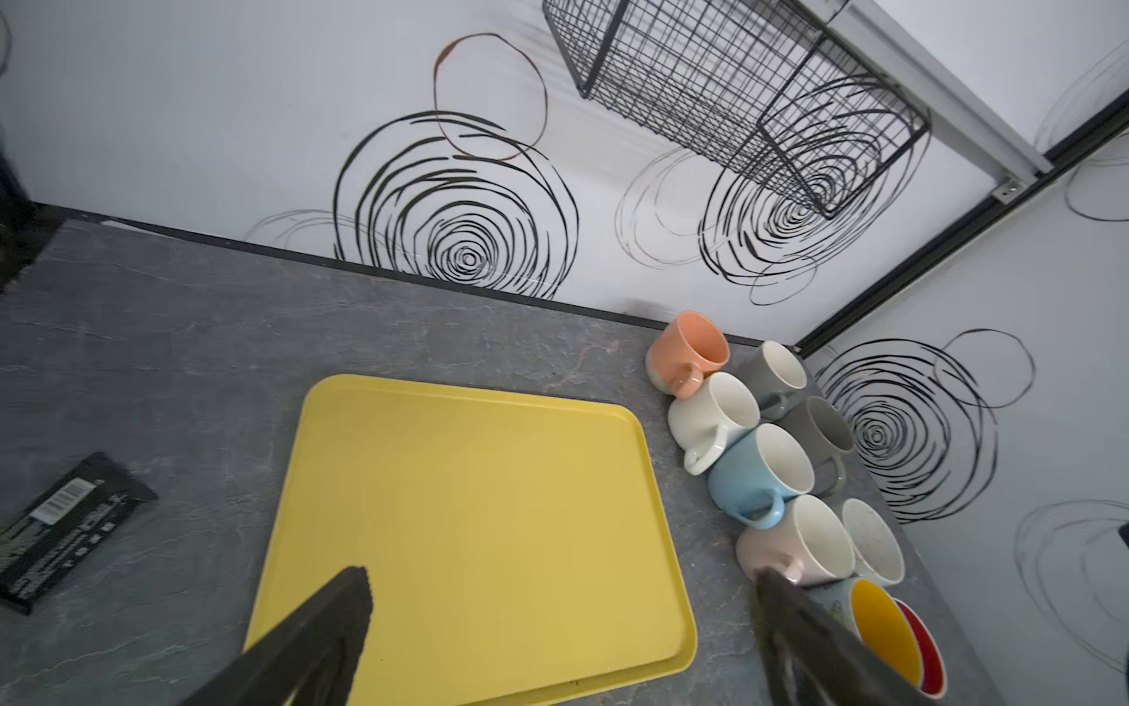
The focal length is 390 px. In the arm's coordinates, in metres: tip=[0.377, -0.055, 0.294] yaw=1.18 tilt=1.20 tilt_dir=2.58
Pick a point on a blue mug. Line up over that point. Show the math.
Blue mug: at (762, 472)
Going straight down, the gripper lands at: (404, 677)
Gap right in the image ≈ 0.335 m
Gap up in the image ≈ 0.172 m
Image right, in the arm's axes = (cos(yaw), sin(yaw)) = (cos(1.18), sin(1.18)) = (0.381, 0.925)
Image up, in the arm's axes = (-sin(yaw), cos(yaw)) = (-0.925, 0.381)
Move = gap right · image right + gap up · image up = 0.335 · (0.381, 0.925) + 0.172 · (-0.925, 0.381) = (-0.031, 0.375) m
Goal = tip + move = (0.377, -0.055) + (-0.031, 0.375) = (0.346, 0.320) m
Length of the move = √((-0.031)² + 0.375²) = 0.376 m
Lined up already (within 0.02 m)? 0.376 ≥ 0.02, so no
